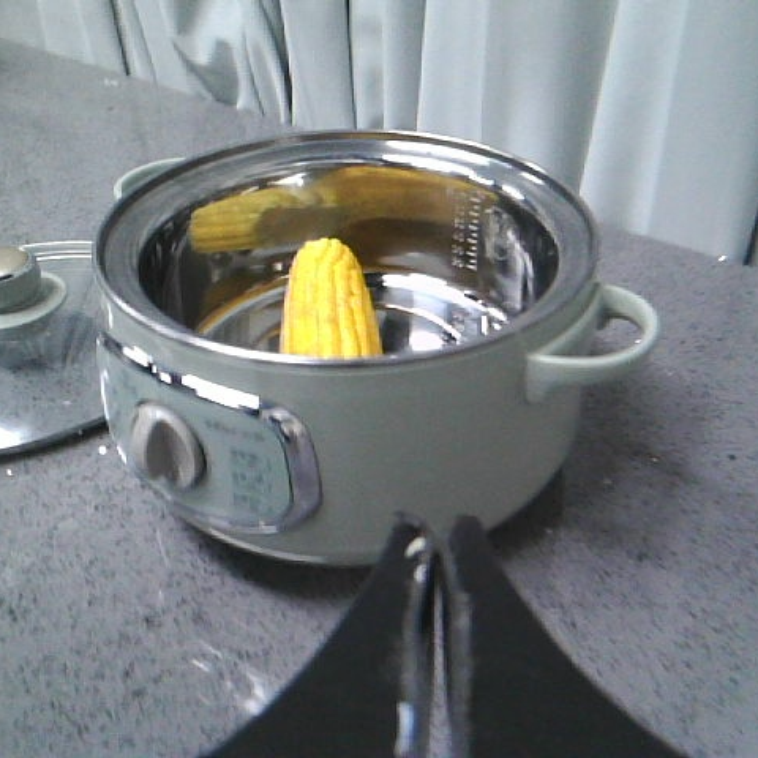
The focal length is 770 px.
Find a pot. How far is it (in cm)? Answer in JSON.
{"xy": [428, 427], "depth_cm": 30.1}
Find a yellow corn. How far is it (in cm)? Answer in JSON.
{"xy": [329, 302], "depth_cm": 38.9}
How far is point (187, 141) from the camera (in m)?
0.796
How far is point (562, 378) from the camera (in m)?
0.306
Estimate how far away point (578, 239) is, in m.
0.368
